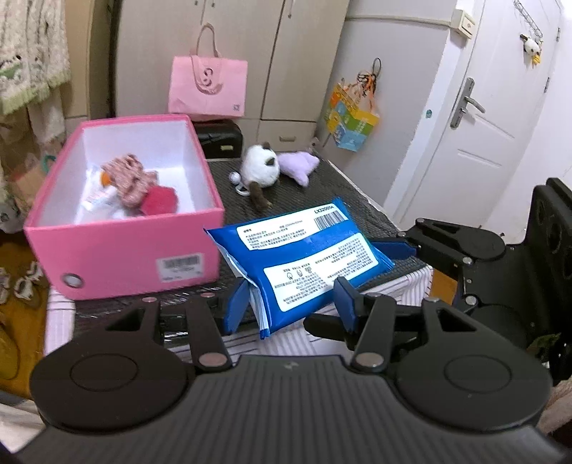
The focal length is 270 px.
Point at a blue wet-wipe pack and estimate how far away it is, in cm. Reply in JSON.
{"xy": [290, 258], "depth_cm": 17.7}
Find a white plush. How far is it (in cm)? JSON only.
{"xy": [255, 170], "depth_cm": 45.7}
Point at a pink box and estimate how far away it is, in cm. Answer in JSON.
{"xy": [122, 255], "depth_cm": 21.8}
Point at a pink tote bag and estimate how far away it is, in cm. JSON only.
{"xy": [207, 87], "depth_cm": 94.2}
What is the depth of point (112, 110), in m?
0.970
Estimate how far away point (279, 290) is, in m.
0.161
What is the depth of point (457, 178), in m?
1.068
